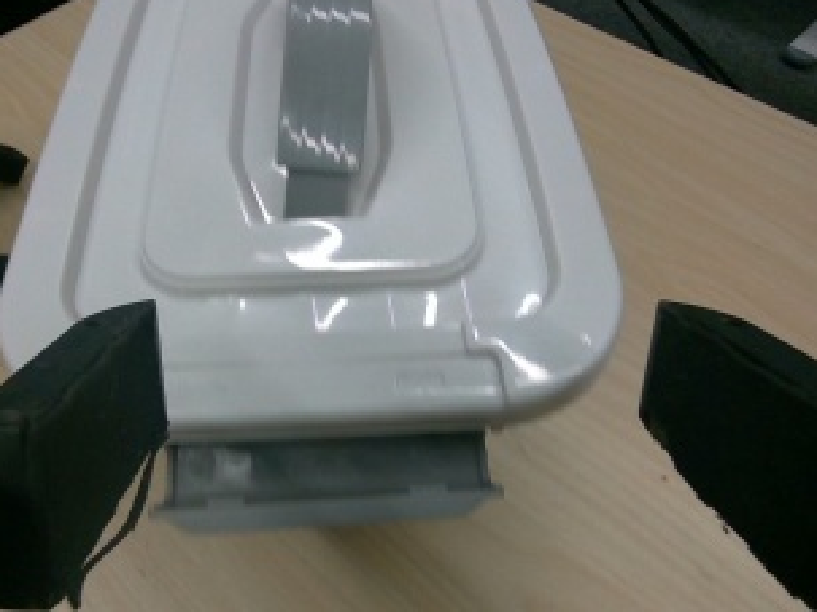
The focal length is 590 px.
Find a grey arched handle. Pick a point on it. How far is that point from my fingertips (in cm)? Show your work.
Where the fingertips would meet: pixel (398, 322), depth ~ 11.2 cm
Grey arched handle: pixel (316, 146), depth ~ 16.3 cm
Forward = object depth - fingertip depth = 16.3 - 11.2 = 5.1 cm
Right of the fingertips ~ -1.9 cm
Down from the fingertips ~ -4.6 cm
Straight-line distance = sqrt(forward**2 + right**2 + down**2) = sqrt(5.1**2 + (-1.9)**2 + (-4.6)**2) = 7.1 cm
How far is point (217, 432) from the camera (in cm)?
14.1
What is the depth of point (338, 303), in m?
0.157
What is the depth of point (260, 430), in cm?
14.1
